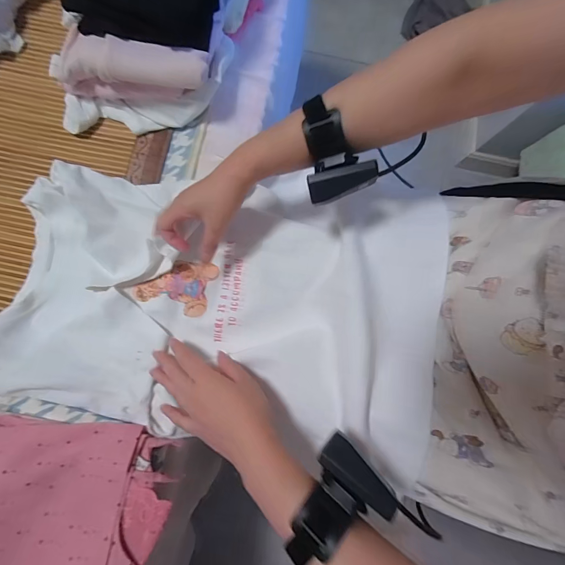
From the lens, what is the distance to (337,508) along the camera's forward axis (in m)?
0.292

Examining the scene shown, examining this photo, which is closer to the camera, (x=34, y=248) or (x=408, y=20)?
(x=34, y=248)

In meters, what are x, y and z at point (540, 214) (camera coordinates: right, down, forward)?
(0.268, -0.074, 0.372)

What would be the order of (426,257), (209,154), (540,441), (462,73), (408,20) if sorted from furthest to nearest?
1. (408,20)
2. (209,154)
3. (426,257)
4. (540,441)
5. (462,73)

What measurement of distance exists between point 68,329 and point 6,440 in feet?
0.435

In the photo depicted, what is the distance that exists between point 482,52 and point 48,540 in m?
0.584

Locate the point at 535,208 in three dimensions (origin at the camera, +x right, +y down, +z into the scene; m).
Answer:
(0.268, -0.082, 0.379)

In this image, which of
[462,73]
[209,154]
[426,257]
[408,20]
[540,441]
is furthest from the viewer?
[408,20]

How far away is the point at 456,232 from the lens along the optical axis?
0.418m

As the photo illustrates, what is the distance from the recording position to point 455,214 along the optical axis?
428mm

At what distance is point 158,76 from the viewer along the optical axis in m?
0.411

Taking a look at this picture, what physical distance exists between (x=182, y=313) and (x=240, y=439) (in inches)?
7.35

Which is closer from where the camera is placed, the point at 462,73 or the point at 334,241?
the point at 462,73

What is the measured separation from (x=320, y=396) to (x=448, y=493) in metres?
0.165

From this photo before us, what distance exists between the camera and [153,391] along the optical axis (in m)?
0.411

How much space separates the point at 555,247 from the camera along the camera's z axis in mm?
270

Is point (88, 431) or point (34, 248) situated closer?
point (88, 431)

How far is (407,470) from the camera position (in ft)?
1.300

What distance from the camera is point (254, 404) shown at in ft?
1.115

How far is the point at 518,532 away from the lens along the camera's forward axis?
1.260ft

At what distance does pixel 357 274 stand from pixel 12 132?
1.871 feet

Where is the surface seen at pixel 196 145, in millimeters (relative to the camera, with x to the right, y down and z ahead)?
(-132, -209, 482)

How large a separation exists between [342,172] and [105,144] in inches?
14.97
